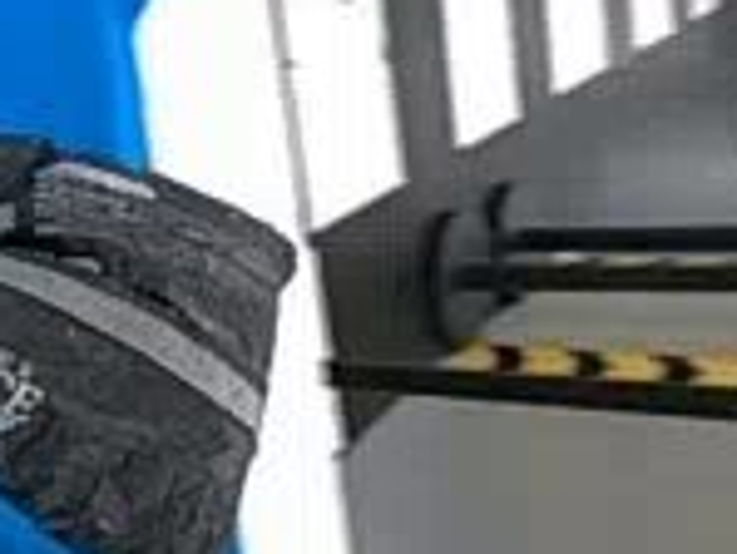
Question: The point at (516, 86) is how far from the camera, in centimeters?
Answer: 293.2

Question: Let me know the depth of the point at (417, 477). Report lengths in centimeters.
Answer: 238.9

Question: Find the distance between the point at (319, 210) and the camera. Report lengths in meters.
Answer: 2.010

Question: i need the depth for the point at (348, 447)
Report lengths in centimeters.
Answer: 212.2

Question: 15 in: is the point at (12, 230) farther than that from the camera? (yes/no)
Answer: no

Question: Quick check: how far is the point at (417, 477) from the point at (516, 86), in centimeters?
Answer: 113.0

